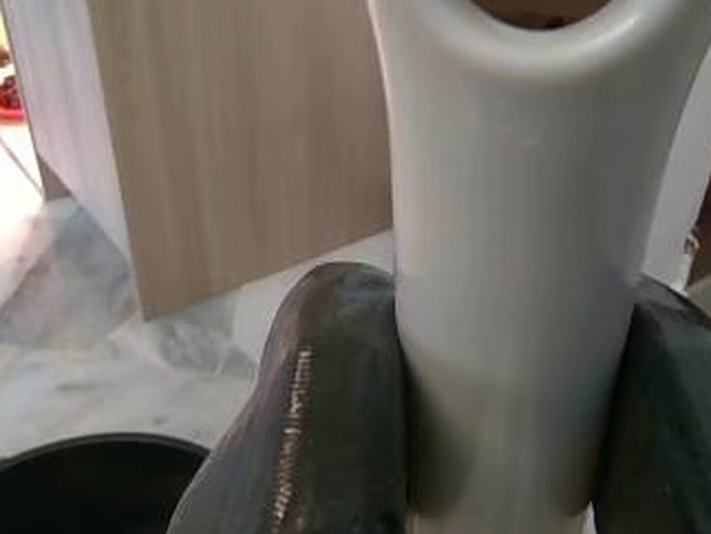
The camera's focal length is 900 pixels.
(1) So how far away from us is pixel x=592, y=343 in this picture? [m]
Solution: about 0.074 m
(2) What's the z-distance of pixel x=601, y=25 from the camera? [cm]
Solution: about 5.9 cm
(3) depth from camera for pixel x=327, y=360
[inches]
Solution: about 2.9 in
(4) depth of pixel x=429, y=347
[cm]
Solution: about 7.6 cm
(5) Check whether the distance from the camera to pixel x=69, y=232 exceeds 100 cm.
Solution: yes
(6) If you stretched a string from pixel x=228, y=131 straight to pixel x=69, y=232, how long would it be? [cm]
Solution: about 40.8 cm
